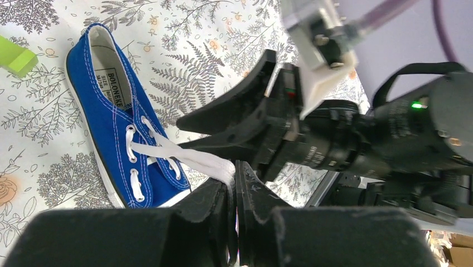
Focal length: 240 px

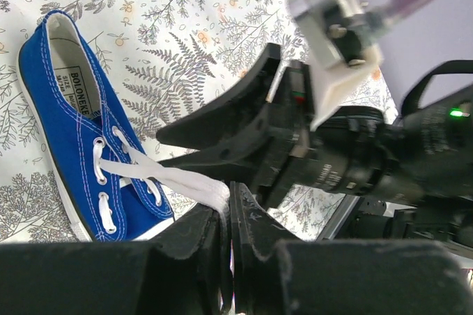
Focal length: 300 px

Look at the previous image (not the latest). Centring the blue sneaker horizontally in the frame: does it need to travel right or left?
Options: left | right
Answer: right
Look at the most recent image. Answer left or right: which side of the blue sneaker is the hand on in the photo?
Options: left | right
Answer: right
